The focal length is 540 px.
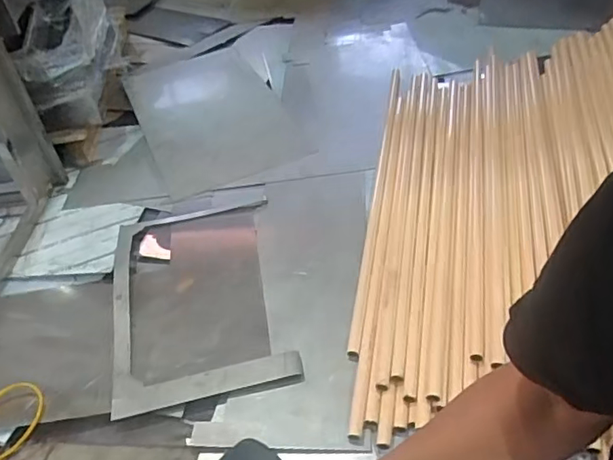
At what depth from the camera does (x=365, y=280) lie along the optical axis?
4.230ft

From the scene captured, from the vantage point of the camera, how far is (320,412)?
109.5cm

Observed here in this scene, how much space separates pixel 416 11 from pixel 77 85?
1.482 m

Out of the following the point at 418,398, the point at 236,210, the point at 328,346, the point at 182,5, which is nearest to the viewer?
the point at 418,398

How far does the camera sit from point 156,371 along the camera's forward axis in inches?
46.07

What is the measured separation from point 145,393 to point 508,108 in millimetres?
1336

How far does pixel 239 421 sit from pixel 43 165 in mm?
1001

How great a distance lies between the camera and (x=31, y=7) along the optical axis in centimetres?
167.1

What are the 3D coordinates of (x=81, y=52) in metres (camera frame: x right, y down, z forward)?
(-0.692, -0.546, 1.671)

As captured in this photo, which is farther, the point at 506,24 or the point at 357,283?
the point at 506,24

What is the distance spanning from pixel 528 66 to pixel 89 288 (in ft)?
4.835

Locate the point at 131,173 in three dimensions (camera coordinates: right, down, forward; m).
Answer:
(-0.556, -0.179, 1.720)

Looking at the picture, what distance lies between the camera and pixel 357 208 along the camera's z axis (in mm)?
1473

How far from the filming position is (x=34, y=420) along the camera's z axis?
43.15 inches

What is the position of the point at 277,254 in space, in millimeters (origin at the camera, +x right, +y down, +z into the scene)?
(-73, 61, 1374)

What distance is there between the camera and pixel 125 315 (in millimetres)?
1256

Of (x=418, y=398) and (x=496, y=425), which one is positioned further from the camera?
(x=418, y=398)

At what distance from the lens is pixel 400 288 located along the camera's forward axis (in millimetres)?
1272

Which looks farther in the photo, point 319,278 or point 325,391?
point 319,278

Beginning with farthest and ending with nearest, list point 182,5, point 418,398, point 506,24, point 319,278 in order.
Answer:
point 182,5 > point 506,24 > point 319,278 > point 418,398

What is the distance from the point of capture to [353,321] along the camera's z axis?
1.199 metres

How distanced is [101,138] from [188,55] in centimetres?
71.6

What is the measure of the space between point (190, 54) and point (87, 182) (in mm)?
906
